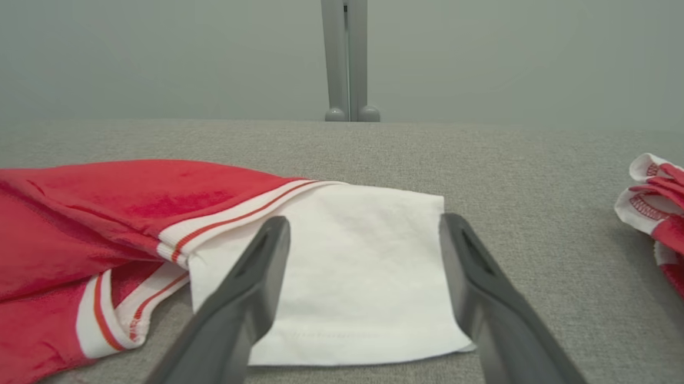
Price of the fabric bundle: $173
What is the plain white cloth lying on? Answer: The plain white cloth is lying on a grey textured surface.
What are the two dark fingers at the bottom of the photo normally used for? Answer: They are normally used for gripping and picking up objects.
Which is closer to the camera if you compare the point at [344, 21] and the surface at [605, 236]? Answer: the surface at [605, 236]
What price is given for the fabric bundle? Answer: The price given for the fabric bundle is $173.
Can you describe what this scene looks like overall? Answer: Several pieces of fabric lie on a grey textured surface, seen from between two dark gripper fingers. Some of the fabric is red with striped trim and some is plain white. A pale panel or wall fills the background.
